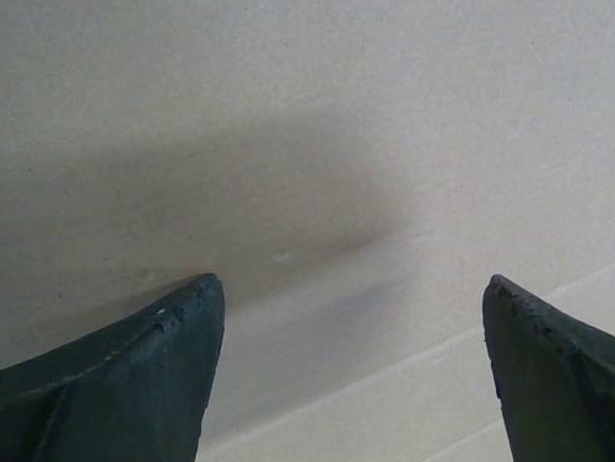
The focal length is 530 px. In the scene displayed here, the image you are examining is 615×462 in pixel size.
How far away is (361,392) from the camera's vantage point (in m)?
0.19

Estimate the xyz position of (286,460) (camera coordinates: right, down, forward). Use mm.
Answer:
(-7, 82, 192)

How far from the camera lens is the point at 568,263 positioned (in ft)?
0.69

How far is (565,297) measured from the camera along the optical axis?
0.22 meters

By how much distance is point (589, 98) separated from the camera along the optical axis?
177 millimetres

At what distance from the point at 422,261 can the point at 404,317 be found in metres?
0.02

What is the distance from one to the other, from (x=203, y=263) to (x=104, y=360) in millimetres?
60

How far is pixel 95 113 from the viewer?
12.3 centimetres

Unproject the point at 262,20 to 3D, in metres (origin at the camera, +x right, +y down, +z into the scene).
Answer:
(-0.011, -0.050, 0.128)

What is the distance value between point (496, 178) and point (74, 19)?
13.1cm

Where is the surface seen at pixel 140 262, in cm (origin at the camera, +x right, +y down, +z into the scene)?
(-4.3, 0.8, 14.2)

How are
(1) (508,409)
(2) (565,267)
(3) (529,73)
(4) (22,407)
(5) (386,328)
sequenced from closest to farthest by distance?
(4) (22,407) → (1) (508,409) → (3) (529,73) → (5) (386,328) → (2) (565,267)

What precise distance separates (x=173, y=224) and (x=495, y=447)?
0.19m

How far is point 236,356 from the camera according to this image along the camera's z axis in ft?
0.54

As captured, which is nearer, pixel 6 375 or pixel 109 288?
pixel 6 375

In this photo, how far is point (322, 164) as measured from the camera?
14.9cm

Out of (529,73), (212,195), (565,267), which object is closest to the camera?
(212,195)

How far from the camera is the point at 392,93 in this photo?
14.8cm

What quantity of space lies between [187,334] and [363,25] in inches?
3.49

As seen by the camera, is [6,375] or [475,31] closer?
[6,375]

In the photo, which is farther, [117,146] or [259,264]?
[259,264]

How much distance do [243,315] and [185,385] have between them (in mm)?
40

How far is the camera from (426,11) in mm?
141
